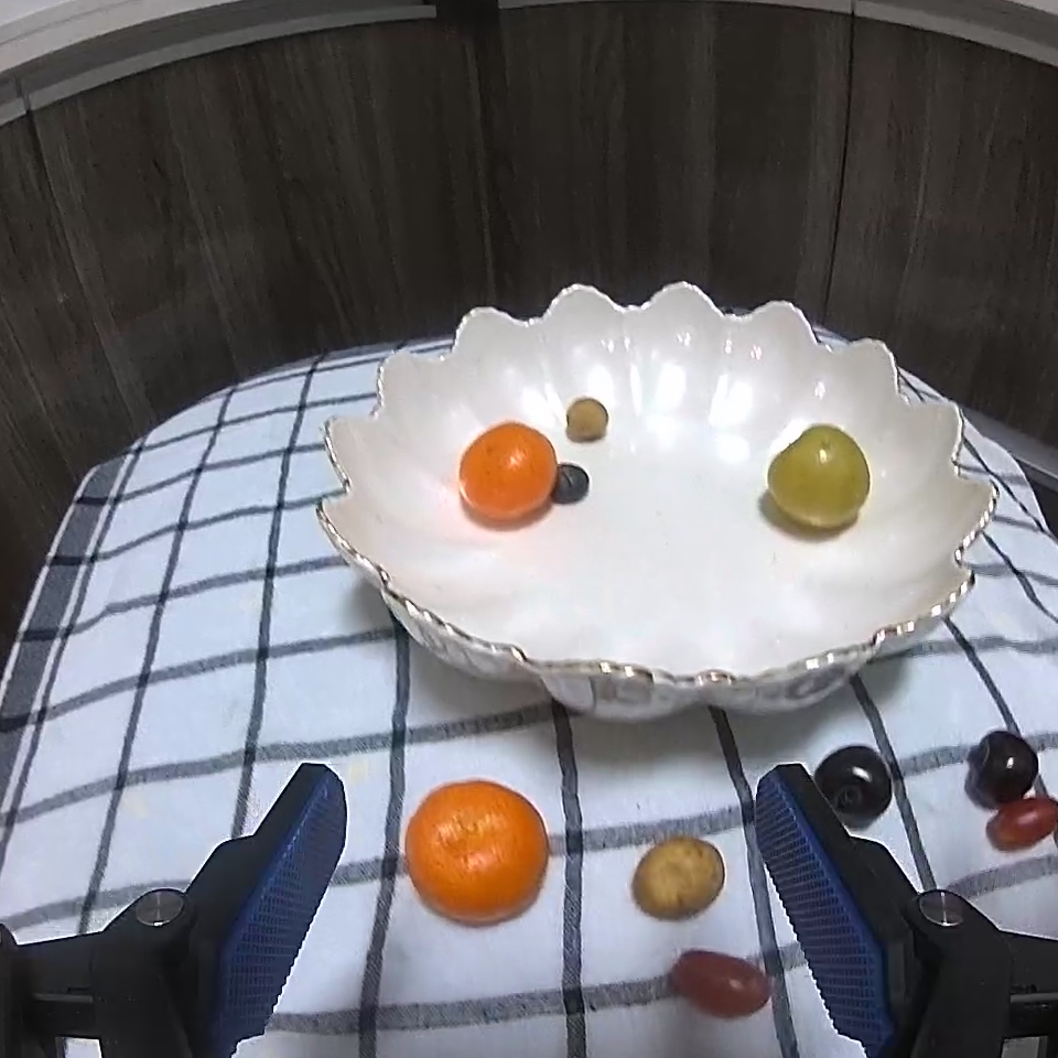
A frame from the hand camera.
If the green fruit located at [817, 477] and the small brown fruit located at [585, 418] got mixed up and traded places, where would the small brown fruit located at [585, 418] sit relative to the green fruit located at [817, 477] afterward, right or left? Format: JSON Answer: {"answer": "right"}
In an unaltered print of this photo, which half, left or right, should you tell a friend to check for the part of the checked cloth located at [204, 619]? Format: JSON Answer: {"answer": "left"}
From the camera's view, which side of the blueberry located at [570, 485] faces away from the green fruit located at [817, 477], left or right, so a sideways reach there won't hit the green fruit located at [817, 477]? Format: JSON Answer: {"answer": "left"}
